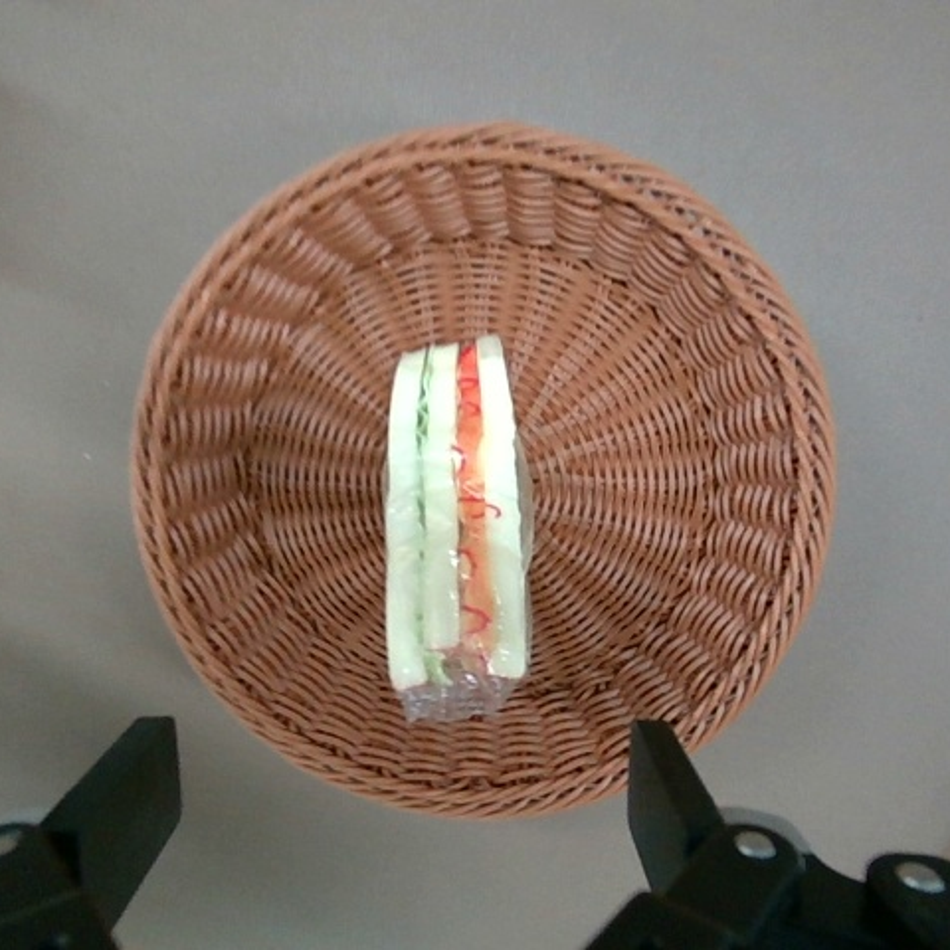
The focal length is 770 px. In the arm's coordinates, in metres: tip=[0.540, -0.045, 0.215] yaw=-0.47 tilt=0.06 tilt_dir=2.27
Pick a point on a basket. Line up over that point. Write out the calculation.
Basket: pixel (665, 377)
Where the gripper would land: (445, 601)
Error right in the picture ≈ 0.093 m
Error up in the picture ≈ 0.074 m
Picture right, in the arm's axes = (cos(yaw), sin(yaw)) = (cos(-0.47), sin(-0.47)) = (0.892, -0.453)
Picture up, in the arm's axes = (-sin(yaw), cos(yaw)) = (0.453, 0.892)
Move = error right × picture right + error up × picture up = 0.093 × (0.892, -0.453) + 0.074 × (0.453, 0.892) = (0.116, 0.024) m
New position = tip + move = (0.540, -0.045) + (0.116, 0.024) = (0.656, -0.021) m
Length of the move = √(0.116² + 0.024²) = 0.118 m
Lined up before the move (within 0.02 m)? 0.118 ≥ 0.02, so no
